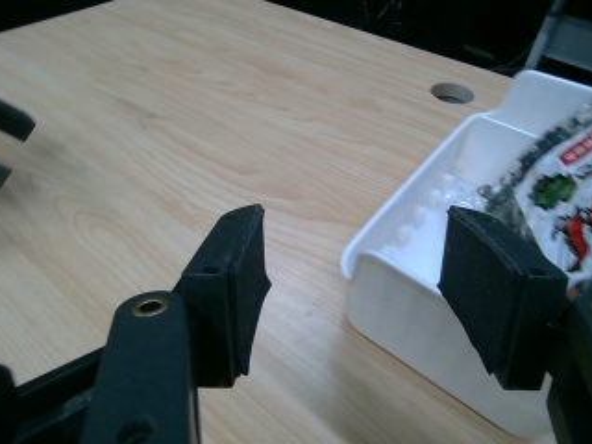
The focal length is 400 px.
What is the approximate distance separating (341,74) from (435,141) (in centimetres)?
15.9

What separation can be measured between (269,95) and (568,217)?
0.326 meters

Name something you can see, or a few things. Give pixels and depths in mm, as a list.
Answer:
- tray (391, 278): 197 mm

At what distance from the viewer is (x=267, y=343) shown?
24.5 centimetres

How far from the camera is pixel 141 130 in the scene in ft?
1.318

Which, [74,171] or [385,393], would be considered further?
[74,171]

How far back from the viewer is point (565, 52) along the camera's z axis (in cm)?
135.6

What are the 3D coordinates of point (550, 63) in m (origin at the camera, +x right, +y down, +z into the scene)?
(0.971, -0.604, 1.468)

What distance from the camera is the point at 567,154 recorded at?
23.4 cm

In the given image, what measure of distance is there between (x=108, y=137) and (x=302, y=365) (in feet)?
0.956

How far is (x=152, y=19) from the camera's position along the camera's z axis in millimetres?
592

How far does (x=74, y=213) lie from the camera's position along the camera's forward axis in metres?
0.322

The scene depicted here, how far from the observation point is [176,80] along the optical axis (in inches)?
18.48

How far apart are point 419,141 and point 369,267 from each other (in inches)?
8.90

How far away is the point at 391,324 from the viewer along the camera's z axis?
0.218 metres

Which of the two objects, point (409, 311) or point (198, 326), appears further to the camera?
point (409, 311)

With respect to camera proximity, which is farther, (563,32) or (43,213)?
(563,32)

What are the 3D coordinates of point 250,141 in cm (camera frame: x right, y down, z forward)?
(-4.2, -7.7, 38.7)
